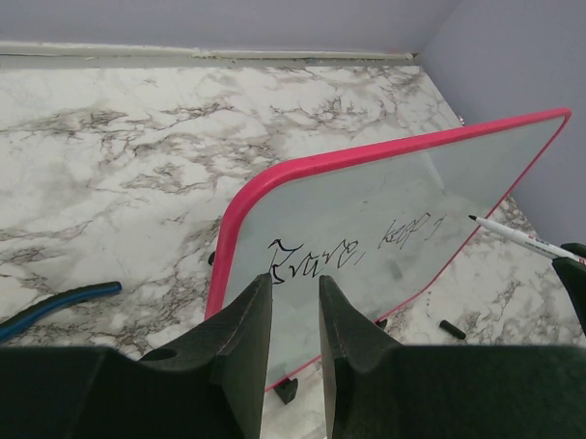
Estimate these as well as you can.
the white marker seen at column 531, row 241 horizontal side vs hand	right
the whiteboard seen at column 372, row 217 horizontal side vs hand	right
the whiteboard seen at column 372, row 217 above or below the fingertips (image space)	above
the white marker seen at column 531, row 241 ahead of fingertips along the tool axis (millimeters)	97
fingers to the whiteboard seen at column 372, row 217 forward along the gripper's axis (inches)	2.7
